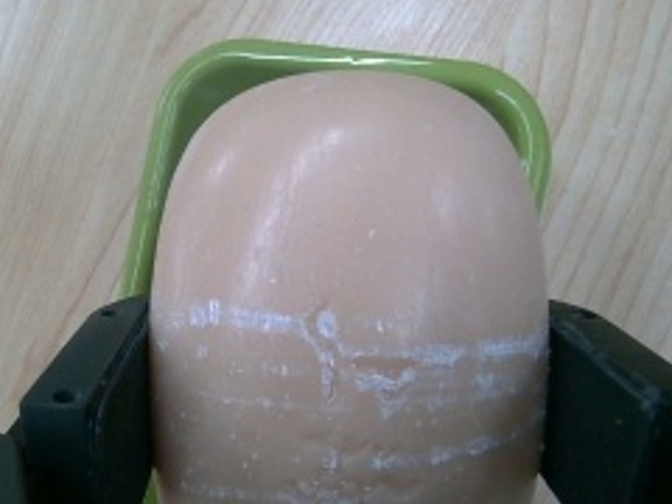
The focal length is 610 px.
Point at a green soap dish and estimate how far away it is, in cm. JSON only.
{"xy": [231, 68], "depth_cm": 14.7}
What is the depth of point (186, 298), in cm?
7.4
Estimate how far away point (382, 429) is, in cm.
6.8
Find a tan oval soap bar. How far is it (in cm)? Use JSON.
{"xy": [348, 309], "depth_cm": 6.7}
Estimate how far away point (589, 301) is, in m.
0.162
